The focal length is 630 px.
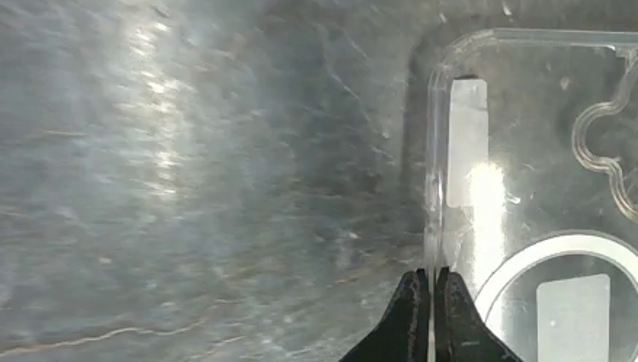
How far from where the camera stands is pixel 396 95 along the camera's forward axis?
146 millimetres

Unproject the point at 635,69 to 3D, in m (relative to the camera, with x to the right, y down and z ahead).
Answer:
(0.078, -0.028, 0.145)

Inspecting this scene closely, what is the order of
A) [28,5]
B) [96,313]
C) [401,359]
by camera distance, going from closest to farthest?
[401,359], [28,5], [96,313]

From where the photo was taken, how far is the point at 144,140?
149 millimetres

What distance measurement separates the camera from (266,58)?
0.143 metres

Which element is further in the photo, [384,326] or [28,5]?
[28,5]

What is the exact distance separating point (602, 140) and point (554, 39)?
0.097ft

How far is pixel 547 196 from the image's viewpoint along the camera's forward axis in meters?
0.156

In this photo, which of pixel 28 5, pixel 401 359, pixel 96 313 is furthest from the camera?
pixel 96 313

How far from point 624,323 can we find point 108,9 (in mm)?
154

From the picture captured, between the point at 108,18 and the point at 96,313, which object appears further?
the point at 96,313

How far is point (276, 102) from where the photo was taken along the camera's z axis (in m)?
0.147

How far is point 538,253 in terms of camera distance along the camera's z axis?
161mm

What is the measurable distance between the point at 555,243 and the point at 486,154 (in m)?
0.033

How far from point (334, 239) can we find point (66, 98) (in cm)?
6.6

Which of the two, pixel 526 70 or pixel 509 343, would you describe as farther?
pixel 509 343

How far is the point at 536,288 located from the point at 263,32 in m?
0.096

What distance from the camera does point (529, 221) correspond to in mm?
158

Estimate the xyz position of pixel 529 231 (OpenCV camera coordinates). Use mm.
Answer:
(56, 13, 159)

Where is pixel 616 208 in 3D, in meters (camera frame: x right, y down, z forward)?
(0.080, 0.007, 0.157)

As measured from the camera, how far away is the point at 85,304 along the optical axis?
0.163 meters

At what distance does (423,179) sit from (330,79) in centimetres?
3.3

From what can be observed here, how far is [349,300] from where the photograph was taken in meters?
0.165
